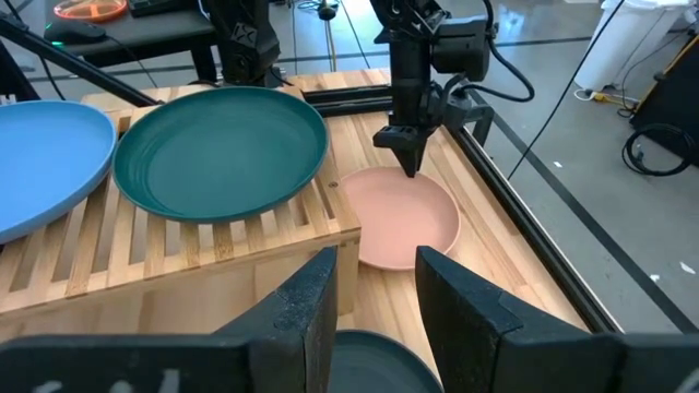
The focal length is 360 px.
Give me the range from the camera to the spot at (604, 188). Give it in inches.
The camera is 72.5 inches from the spot at (604, 188).
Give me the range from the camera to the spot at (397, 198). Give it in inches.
The camera is 22.5 inches from the spot at (397, 198).
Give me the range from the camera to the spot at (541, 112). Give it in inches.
The camera is 92.8 inches from the spot at (541, 112).
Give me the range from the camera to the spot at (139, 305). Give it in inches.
The camera is 17.1 inches from the spot at (139, 305).
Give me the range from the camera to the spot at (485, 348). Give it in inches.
The camera is 2.6 inches from the spot at (485, 348).
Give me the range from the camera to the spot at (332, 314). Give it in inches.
The camera is 3.6 inches from the spot at (332, 314).
